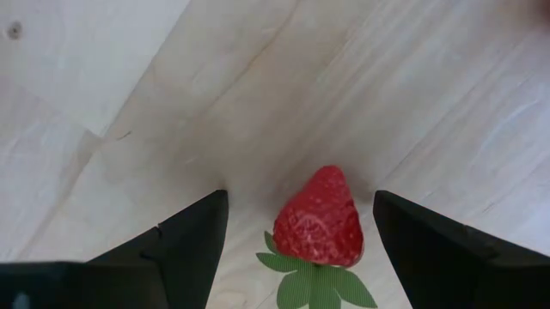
Prompt: Determine how far the end effector tips are from the small red strawberry. (in inches) Return JSON.
Response: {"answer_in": 0.7}

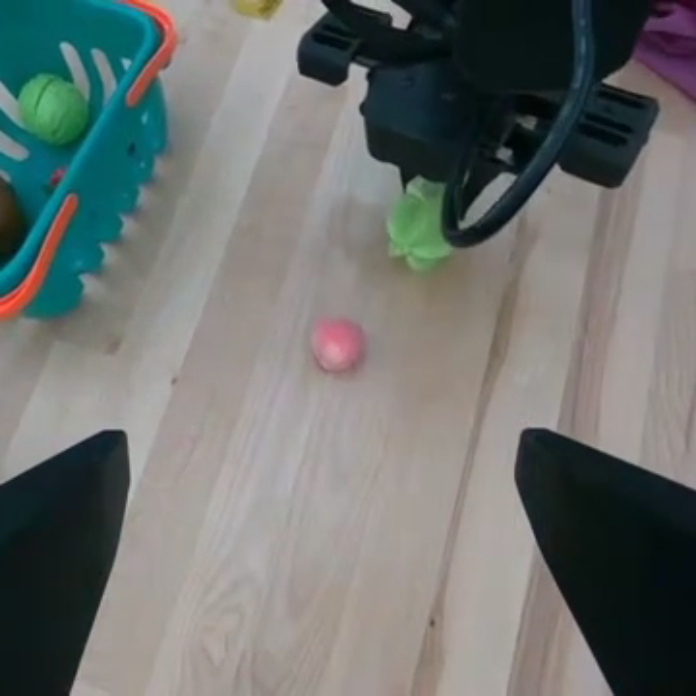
Prompt: Determine how far the end effector tips are from the green ball located at [55, 107]. (in inches) Return JSON.
Response: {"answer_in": 16.9}

